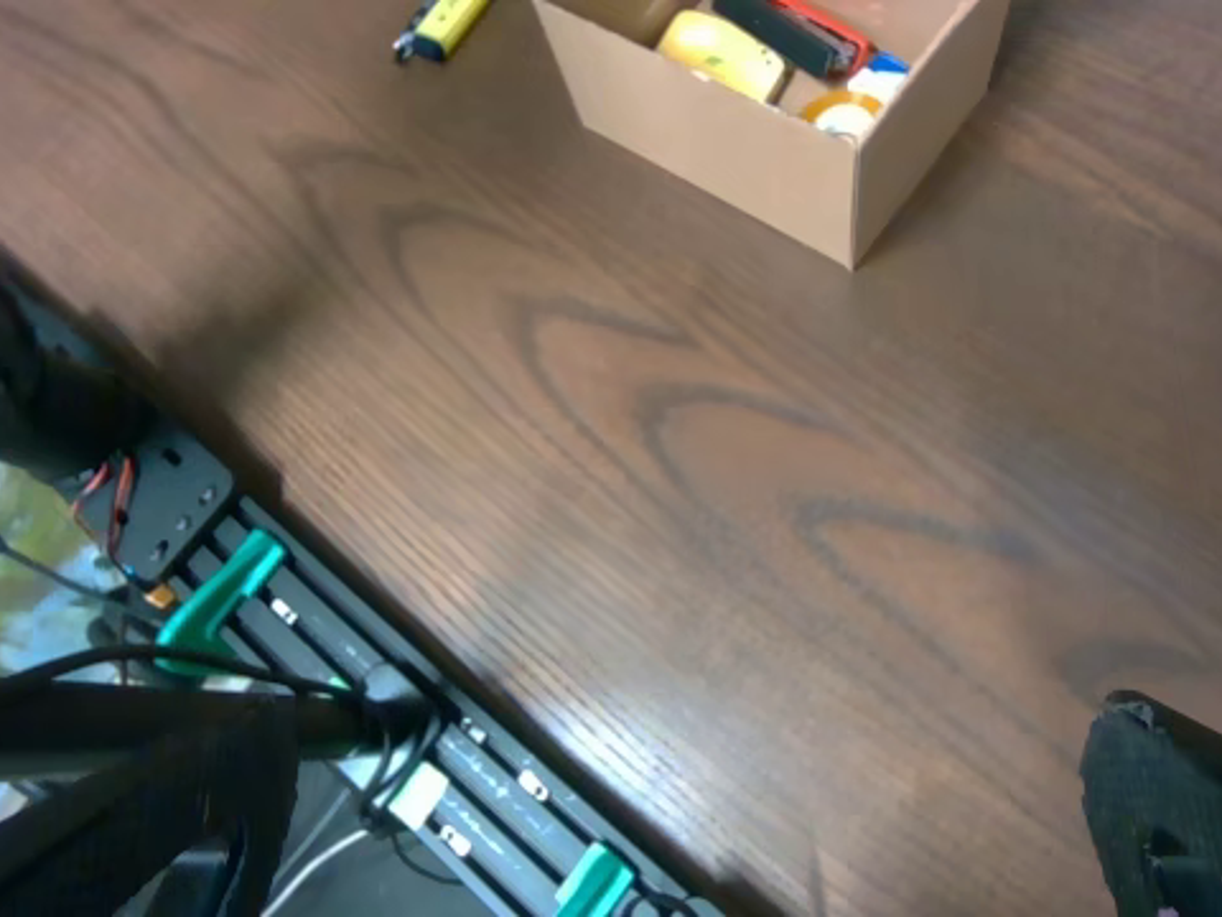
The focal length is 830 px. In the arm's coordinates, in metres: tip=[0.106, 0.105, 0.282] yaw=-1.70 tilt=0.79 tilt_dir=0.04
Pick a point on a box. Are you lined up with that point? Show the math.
Box: pixel (759, 115)
Where the gripper would land, going straight down: (792, 756)
Error right in the image ≈ 0.001 m
Error up in the image ≈ 0.277 m
Image right, in the arm's axes = (cos(yaw), sin(yaw)) = (cos(-1.70), sin(-1.70)) = (-0.129, -0.992)
Image up, in the arm's axes = (-sin(yaw), cos(yaw)) = (0.992, -0.129)
Move = error right × image right + error up × image up = 0.001 × (-0.129, -0.992) + 0.277 × (0.992, -0.129) = (0.275, -0.037) m
New position = tip + move = (0.106, 0.105) + (0.275, -0.037) = (0.381, 0.068) m
Length of the move = √(0.275² + (-0.037)²) = 0.277 m
Lined up (within 0.02 m)? 0.277 ≥ 0.02, so no
